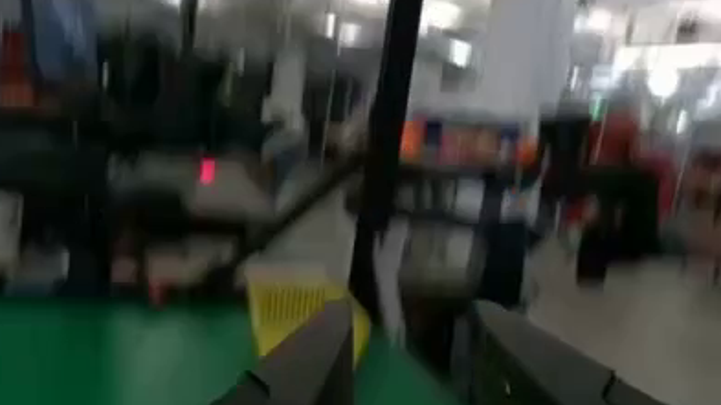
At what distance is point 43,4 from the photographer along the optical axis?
1043 millimetres

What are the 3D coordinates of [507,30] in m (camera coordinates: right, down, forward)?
(1.022, -1.202, 4.185)

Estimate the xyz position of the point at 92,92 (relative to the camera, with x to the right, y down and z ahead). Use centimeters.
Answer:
(-30.7, -12.6, 68.0)

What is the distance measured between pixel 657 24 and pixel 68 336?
14.846 ft

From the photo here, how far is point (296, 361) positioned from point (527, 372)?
3.0cm

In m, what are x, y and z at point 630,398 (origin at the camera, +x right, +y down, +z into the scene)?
(0.031, 0.023, 0.068)

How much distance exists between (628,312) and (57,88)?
3946mm

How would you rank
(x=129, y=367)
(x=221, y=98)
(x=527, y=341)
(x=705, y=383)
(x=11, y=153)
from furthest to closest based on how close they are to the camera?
(x=705, y=383)
(x=11, y=153)
(x=221, y=98)
(x=129, y=367)
(x=527, y=341)

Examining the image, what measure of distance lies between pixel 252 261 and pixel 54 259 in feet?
0.866

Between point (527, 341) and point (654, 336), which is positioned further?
point (654, 336)

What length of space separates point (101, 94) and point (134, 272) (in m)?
0.249

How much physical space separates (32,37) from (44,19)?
0.063 meters

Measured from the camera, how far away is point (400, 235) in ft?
2.936

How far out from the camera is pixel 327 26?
4.403 m

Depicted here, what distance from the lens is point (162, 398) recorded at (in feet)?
1.724

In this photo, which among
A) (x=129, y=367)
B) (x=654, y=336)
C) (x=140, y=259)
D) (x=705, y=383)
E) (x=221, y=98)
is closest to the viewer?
(x=129, y=367)

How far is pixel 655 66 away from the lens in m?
4.241

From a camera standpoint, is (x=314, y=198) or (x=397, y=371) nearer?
(x=397, y=371)

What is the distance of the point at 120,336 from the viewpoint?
2.134 ft

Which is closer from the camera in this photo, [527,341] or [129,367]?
[527,341]

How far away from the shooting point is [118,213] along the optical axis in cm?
70.8

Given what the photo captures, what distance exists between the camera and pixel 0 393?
0.493 m

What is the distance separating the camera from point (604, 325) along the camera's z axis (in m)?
3.713
